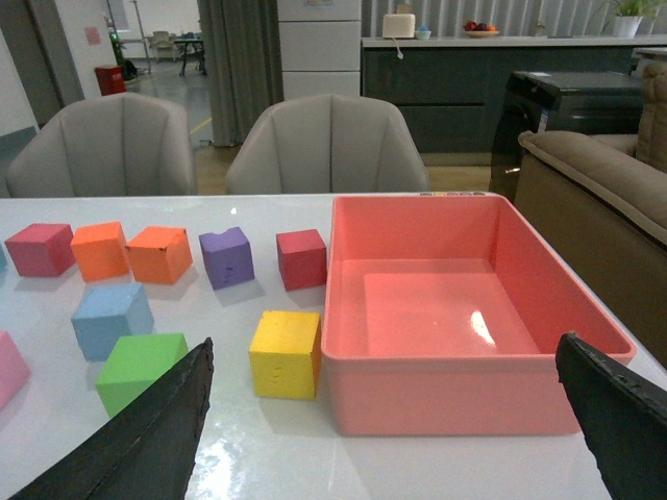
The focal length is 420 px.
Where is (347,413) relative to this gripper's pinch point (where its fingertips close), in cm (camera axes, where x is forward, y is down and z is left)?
(25.2, 11.2, -0.3)

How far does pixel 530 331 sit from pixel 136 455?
1.613ft

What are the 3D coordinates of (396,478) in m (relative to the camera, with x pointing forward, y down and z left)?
(0.341, 0.185, -0.052)

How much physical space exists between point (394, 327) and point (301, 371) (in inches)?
6.15

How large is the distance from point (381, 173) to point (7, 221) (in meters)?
0.801

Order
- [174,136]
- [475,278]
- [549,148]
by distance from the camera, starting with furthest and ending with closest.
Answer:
1. [549,148]
2. [174,136]
3. [475,278]

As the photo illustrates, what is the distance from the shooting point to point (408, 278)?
59.2 centimetres

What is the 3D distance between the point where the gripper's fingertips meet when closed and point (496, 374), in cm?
26.3

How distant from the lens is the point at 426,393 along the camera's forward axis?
337 mm

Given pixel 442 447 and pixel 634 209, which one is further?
pixel 634 209

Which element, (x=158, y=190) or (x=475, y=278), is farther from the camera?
(x=158, y=190)

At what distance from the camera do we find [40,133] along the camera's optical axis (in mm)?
1008

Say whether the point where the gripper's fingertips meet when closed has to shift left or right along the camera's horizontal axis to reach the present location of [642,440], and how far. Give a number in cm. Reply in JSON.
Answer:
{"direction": "right", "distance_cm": 4.8}

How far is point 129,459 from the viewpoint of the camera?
6.7cm

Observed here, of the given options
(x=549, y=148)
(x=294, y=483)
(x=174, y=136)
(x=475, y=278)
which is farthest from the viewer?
(x=549, y=148)

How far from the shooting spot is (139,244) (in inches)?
22.38

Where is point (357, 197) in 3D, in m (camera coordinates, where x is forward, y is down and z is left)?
(0.592, -0.082, -0.034)

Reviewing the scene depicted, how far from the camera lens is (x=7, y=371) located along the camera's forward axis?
0.409 metres

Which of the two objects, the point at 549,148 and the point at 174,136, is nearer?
the point at 174,136

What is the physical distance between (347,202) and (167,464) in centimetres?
53.3

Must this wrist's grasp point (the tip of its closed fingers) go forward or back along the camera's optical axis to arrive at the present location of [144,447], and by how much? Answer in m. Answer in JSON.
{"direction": "back", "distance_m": 0.030}

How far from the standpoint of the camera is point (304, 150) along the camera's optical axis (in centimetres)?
105.5

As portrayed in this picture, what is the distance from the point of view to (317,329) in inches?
15.92

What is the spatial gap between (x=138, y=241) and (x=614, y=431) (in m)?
0.597

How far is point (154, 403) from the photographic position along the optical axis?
0.253ft

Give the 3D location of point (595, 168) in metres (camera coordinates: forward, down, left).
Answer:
(1.270, -0.268, -0.807)

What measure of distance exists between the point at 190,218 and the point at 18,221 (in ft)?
1.122
